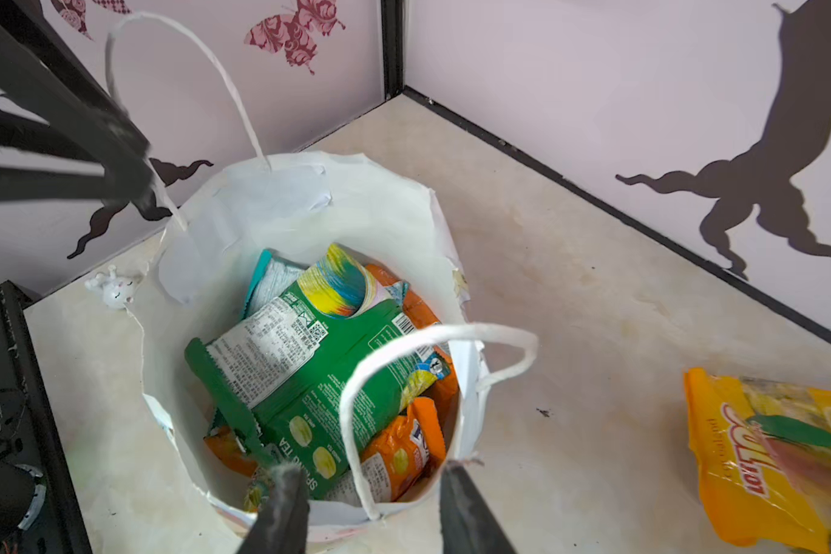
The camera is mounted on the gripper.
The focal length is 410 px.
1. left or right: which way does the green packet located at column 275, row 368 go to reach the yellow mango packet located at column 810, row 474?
right
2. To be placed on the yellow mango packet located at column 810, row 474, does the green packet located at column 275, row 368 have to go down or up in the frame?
down
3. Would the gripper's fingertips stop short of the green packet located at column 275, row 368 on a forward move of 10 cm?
yes
